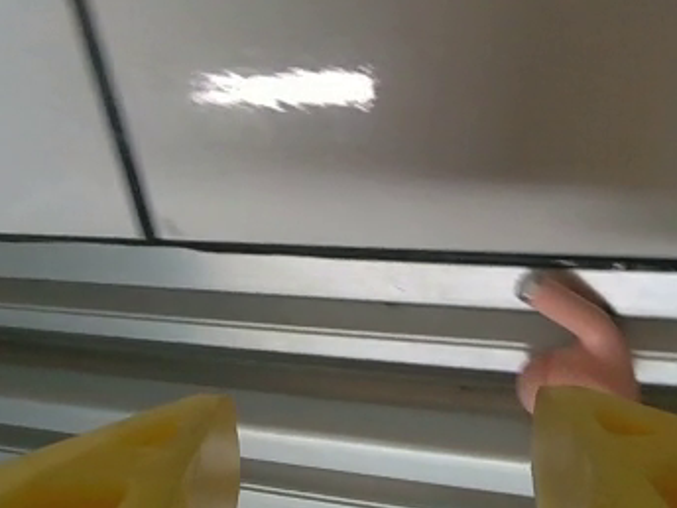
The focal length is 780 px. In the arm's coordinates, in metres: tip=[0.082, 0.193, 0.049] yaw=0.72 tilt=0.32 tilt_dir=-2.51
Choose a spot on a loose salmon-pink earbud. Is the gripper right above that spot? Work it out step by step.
Loose salmon-pink earbud: pixel (579, 345)
Spot straight below the gripper: (456, 258)
Error right in the image: about 0.020 m
Error up in the image: about -0.021 m
Image right, in the arm's axes = (cos(yaw), sin(yaw)) = (cos(0.72), sin(0.72)) = (0.752, 0.659)
Image up, in the arm's axes = (-sin(yaw), cos(yaw)) = (-0.659, 0.752)
Move = error right * image right + error up * image up = 0.020 * (0.752, 0.659) + (-0.021) * (-0.659, 0.752) = (0.029, -0.003) m
Goal = tip + move = (0.082, 0.193) + (0.029, -0.003) = (0.111, 0.190) m
Distance to move = sqrt(0.029^2 + (-0.003)^2) = 0.029 m
Lined up (within 0.02 m)? 0.029 >= 0.02, so no
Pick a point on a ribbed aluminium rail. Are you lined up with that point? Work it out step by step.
Ribbed aluminium rail: pixel (30, 316)
Spot straight below the gripper: (456, 258)
Error right in the image: about -0.104 m
Error up in the image: about -0.042 m
Image right, in the arm's axes = (cos(yaw), sin(yaw)) = (cos(0.72), sin(0.72)) = (0.752, 0.659)
Image up, in the arm's axes = (-sin(yaw), cos(yaw)) = (-0.659, 0.752)
Move = error right * image right + error up * image up = -0.104 * (0.752, 0.659) + (-0.042) * (-0.659, 0.752) = (-0.051, -0.100) m
Goal = tip + move = (0.082, 0.193) + (-0.051, -0.100) = (0.031, 0.093) m
Distance to move = sqrt((-0.051)^2 + (-0.100)^2) = 0.112 m
Lined up (within 0.02 m)? 0.112 >= 0.02, so no
